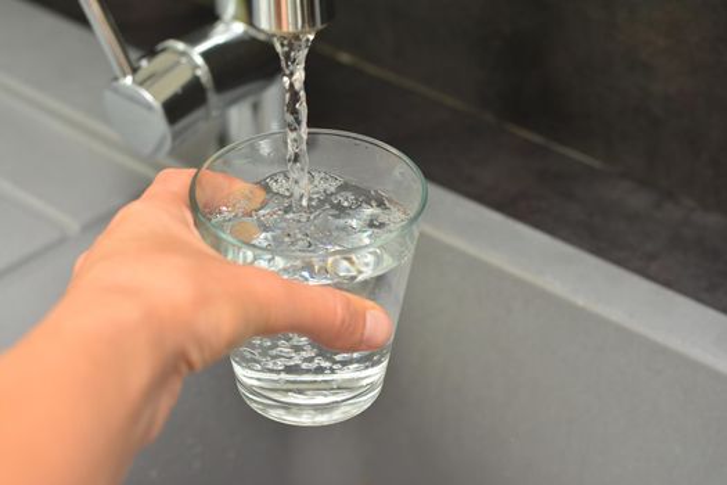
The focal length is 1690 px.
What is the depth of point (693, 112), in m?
0.817
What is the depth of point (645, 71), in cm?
82.4
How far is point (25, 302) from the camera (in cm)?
80.6
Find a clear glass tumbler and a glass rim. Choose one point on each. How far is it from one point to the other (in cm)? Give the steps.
Clear glass tumbler: pixel (345, 268), depth ≈ 59.7 cm
Glass rim: pixel (303, 252), depth ≈ 58.3 cm
Difference in the image plane ≈ 1.5 cm
Depth difference = 59.7 - 58.3 = 1.4 cm
Straight-line distance = sqrt(difference in the image plane^2 + depth difference^2) = sqrt(1.5^2 + 1.4^2) = 2.1 cm
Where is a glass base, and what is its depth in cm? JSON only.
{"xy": [310, 409], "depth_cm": 64.7}
